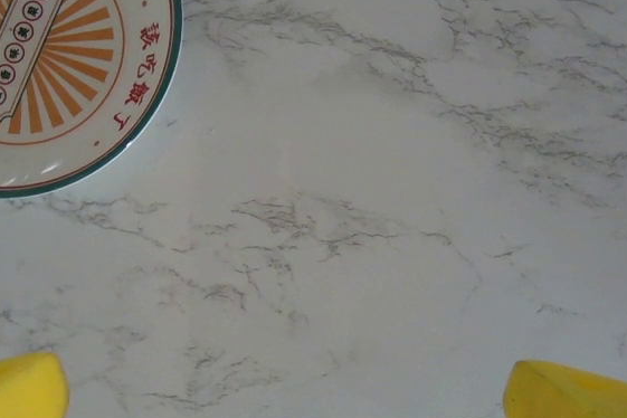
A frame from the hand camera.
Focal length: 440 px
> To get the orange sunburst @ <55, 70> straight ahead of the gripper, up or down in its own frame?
up
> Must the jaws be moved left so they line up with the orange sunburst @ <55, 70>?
Yes.
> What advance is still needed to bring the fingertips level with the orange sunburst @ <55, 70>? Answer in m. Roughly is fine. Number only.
0.21
